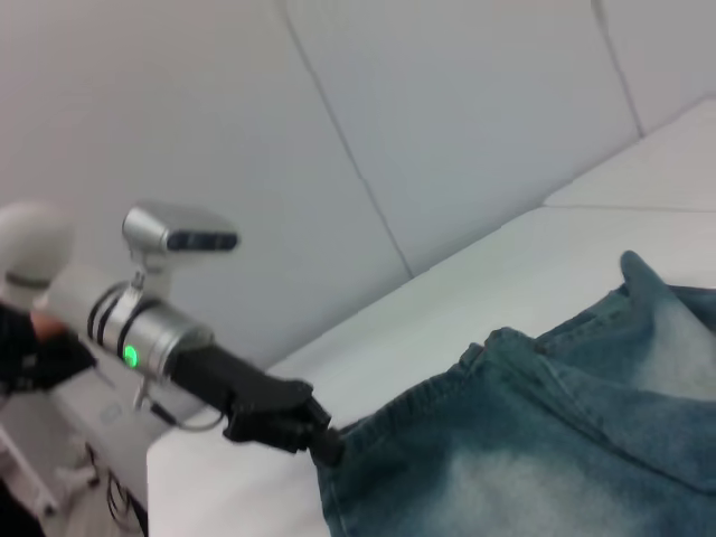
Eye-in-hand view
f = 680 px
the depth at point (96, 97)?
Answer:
30.5in.
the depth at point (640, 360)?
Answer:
18.5in.
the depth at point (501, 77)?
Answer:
35.7in.
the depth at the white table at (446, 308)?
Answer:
29.3in.
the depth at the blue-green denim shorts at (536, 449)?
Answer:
16.7in.
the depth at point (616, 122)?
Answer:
38.0in.
